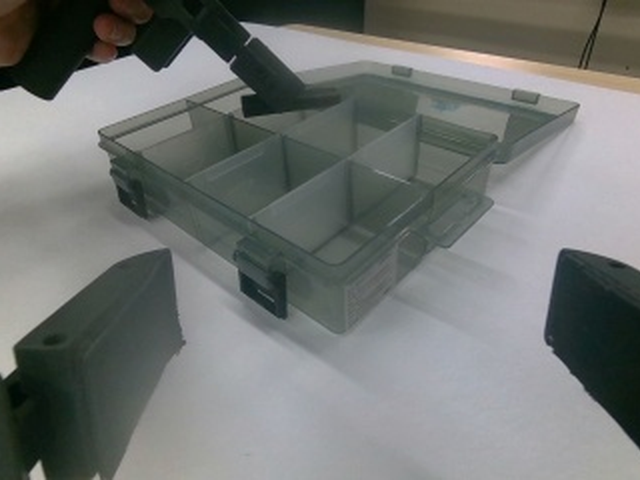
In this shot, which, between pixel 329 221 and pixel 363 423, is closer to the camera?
pixel 363 423

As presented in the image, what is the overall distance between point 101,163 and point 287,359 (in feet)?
0.754

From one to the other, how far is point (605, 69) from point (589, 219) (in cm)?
130.4

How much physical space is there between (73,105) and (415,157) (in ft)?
1.117

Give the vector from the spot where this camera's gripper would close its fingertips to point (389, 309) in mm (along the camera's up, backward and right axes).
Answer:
(-22, -77, 21)

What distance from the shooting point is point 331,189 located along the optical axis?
0.693 feet

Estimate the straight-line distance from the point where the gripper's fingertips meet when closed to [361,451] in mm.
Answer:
68

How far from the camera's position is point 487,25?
1.349 m

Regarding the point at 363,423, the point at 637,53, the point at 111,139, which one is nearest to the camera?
the point at 363,423

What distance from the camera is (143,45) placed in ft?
0.749

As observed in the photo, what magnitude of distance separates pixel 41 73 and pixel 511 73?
14.72 inches

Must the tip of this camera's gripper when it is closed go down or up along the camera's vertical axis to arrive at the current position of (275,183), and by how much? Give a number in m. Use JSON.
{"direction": "up", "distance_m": 0.041}

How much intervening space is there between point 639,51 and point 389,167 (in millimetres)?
1332

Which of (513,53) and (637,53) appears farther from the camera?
(513,53)

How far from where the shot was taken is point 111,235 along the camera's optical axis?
24.5 centimetres

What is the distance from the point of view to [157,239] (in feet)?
0.786

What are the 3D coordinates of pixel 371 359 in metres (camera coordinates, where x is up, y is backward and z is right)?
(-0.047, -0.170, 0.020)

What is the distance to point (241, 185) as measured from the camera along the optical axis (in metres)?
0.231

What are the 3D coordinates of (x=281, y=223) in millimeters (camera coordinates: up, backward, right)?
(8, -193, -17)

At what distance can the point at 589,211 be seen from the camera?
0.233 meters

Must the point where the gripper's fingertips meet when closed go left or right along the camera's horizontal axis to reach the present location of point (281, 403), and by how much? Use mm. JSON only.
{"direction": "left", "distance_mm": 23}

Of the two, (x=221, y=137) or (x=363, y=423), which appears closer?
(x=363, y=423)

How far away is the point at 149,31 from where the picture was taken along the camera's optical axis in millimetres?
225

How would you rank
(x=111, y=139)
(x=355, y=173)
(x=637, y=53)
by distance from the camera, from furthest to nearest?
(x=637, y=53) → (x=111, y=139) → (x=355, y=173)

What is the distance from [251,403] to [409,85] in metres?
0.320

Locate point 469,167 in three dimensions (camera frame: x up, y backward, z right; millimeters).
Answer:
(34, -203, 70)

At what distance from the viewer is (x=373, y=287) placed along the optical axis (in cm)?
17.8
